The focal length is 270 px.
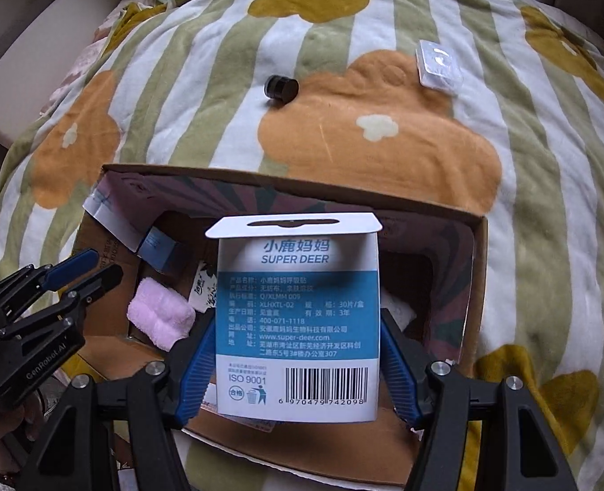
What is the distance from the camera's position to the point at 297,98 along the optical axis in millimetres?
319

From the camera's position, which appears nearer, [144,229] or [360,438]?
[360,438]

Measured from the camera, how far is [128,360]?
18.5 centimetres

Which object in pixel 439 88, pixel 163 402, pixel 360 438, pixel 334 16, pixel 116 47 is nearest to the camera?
pixel 163 402

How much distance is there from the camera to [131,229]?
0.806ft

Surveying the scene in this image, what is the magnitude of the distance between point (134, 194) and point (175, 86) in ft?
0.779

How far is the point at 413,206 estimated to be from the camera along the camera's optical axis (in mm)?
145

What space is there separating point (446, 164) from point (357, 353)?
0.215 meters

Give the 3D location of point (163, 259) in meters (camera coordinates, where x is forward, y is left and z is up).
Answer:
(0.233, 0.131, -0.013)

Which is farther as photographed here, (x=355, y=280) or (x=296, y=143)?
(x=296, y=143)

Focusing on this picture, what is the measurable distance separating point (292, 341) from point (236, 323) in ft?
0.076

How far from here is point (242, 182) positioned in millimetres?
172

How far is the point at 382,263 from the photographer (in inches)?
8.94

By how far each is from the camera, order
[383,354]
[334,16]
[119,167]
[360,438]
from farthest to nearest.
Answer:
[334,16] → [119,167] → [360,438] → [383,354]

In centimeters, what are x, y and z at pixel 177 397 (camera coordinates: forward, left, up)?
(6.7, 3.7, -4.6)

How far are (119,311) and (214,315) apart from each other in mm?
214

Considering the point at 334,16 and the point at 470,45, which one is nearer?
the point at 470,45

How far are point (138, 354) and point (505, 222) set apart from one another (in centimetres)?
36.9

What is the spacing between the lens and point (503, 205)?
8.33 inches

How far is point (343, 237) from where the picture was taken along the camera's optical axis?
104mm

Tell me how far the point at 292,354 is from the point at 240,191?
0.123m

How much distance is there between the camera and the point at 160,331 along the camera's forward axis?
0.212 meters

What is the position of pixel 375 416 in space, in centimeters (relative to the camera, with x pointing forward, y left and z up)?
(9.1, -3.0, -6.8)
